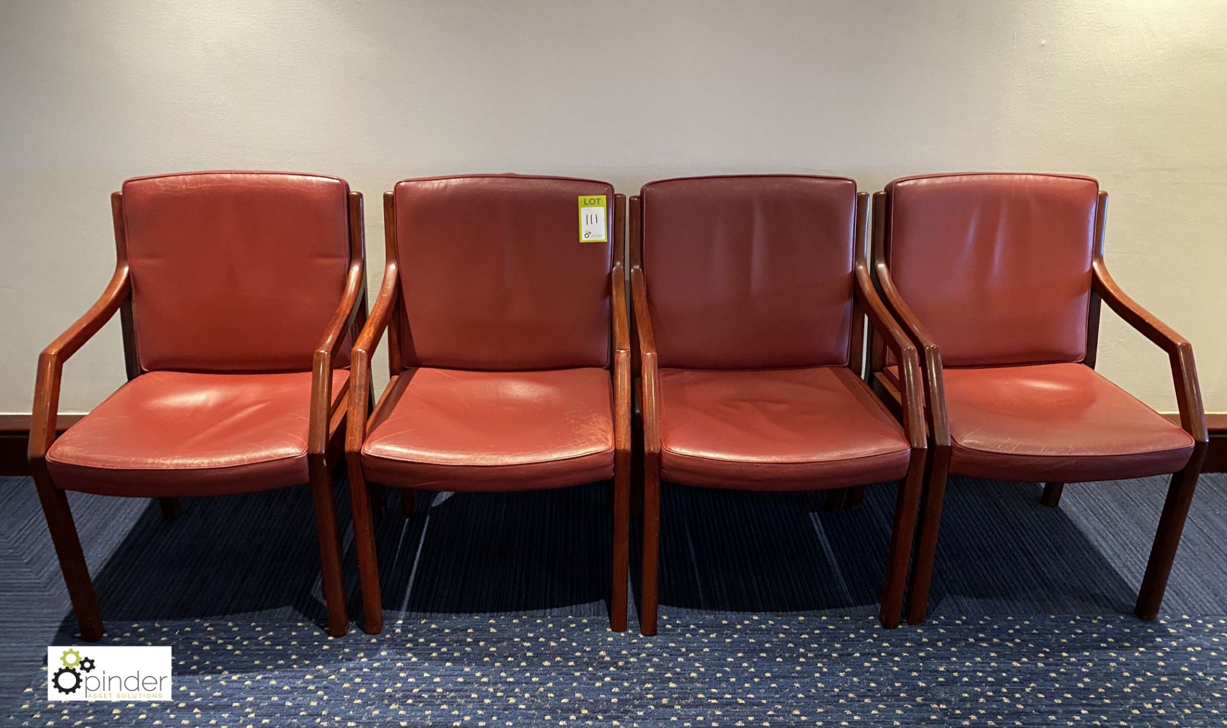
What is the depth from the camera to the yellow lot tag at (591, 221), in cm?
206.6
